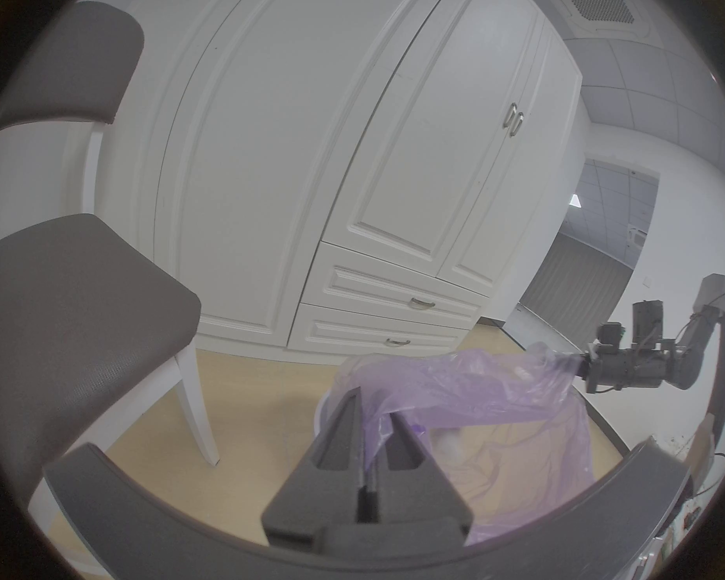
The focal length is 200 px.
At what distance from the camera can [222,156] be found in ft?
1.026

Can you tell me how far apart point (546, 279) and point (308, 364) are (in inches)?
276.01

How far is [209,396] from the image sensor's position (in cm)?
42.7

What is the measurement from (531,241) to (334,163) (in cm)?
205.4

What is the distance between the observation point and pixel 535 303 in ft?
16.307

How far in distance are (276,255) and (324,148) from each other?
268 mm

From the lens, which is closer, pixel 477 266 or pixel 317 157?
pixel 317 157

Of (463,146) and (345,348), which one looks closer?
(463,146)

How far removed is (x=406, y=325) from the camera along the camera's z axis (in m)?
0.734

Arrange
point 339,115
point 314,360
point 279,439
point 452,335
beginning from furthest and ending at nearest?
1. point 452,335
2. point 314,360
3. point 279,439
4. point 339,115

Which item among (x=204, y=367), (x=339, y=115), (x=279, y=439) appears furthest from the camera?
(x=204, y=367)

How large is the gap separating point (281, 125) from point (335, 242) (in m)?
0.291

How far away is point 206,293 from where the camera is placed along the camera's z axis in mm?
448

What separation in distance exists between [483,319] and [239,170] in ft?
7.449

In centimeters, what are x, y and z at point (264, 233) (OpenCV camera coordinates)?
(-22.4, -12.9, 42.6)

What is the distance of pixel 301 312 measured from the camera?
1.854 feet

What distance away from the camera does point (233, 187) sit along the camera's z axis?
35.4cm

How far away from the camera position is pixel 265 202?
1.291 feet

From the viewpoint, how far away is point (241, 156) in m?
0.327

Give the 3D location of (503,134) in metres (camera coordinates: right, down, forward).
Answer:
(0.441, -0.487, 0.447)

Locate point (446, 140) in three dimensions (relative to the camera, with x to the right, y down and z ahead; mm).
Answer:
(217, -391, 425)

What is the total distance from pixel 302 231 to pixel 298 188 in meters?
0.099

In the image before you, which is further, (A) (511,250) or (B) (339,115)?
(A) (511,250)
